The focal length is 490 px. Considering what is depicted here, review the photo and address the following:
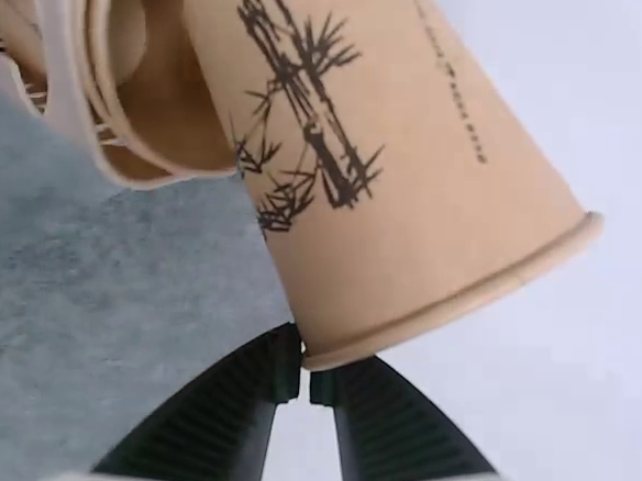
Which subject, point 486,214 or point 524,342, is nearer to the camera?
point 486,214

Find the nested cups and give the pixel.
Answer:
[161, 86]

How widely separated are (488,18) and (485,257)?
0.34m

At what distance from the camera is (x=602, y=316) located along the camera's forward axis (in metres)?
0.42

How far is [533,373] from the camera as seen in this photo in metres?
0.45

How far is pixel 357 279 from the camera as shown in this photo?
4.18 inches

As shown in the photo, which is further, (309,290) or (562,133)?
(562,133)

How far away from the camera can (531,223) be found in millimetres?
100

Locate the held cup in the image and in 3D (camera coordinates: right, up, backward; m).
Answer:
(391, 172), at (0.015, 0.014, -0.101)

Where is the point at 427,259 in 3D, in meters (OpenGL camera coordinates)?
(0.022, -0.004, -0.101)

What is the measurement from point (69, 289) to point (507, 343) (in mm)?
369

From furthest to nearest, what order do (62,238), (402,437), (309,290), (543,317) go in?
1. (543,317)
2. (62,238)
3. (309,290)
4. (402,437)

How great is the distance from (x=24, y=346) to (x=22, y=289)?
4.7cm

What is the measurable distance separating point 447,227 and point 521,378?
0.41 m

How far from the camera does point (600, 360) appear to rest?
0.43 meters

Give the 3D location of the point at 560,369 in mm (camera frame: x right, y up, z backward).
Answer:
(216, -117, -444)

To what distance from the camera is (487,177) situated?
0.332ft

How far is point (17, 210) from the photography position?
0.997ft

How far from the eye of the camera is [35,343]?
353 mm
